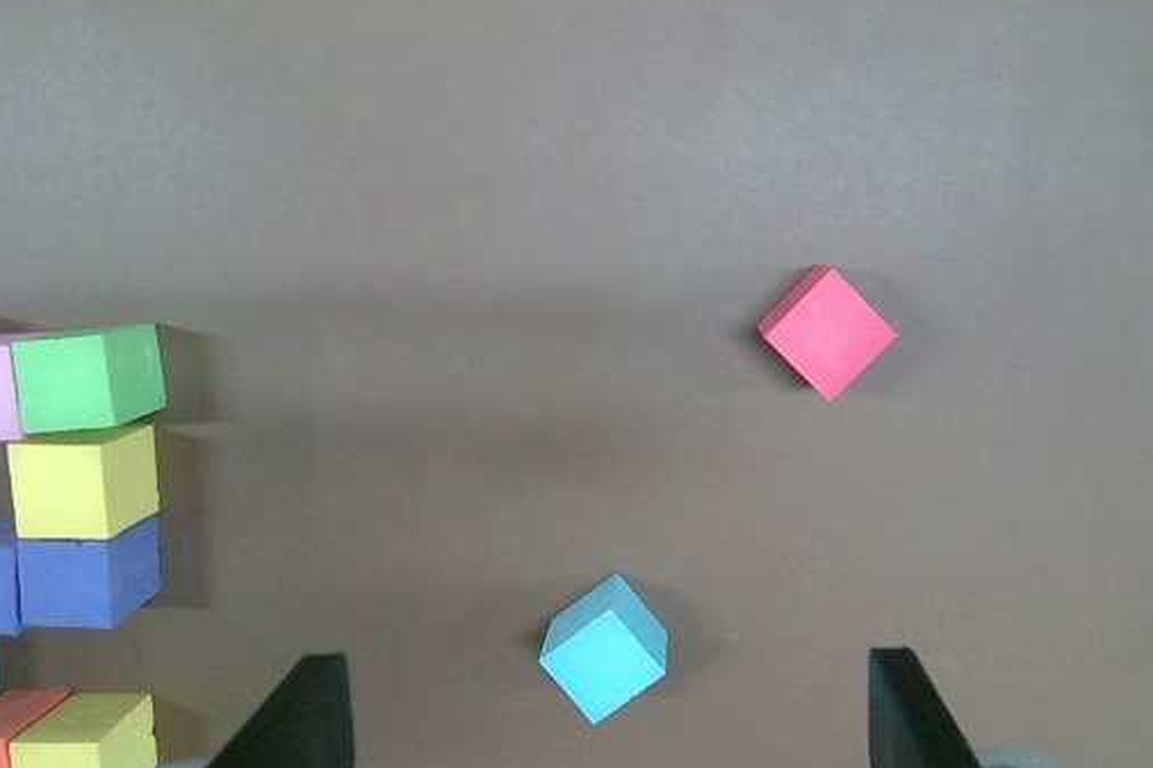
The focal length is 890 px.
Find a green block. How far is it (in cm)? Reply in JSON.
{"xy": [90, 377], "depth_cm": 54.2}
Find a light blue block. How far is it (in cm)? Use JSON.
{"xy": [607, 643], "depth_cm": 57.1}
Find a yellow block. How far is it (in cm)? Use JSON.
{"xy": [90, 746], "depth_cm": 57.9}
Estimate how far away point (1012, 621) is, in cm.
63.1
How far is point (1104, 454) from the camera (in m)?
0.614
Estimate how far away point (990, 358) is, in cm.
60.5
